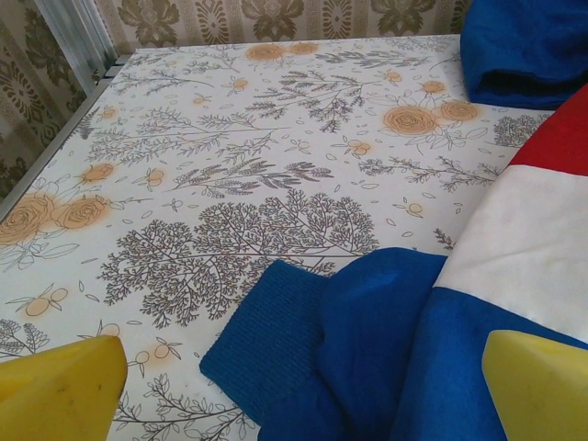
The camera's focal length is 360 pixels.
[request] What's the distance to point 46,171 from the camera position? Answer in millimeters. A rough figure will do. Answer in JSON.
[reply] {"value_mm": 262}
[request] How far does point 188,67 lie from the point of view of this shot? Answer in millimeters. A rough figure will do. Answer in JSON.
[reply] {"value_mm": 360}
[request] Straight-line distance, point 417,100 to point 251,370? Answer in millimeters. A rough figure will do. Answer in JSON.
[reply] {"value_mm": 248}
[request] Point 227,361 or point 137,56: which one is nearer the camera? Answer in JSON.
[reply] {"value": "point 227,361"}
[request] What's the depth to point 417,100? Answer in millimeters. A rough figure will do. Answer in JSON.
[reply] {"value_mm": 292}
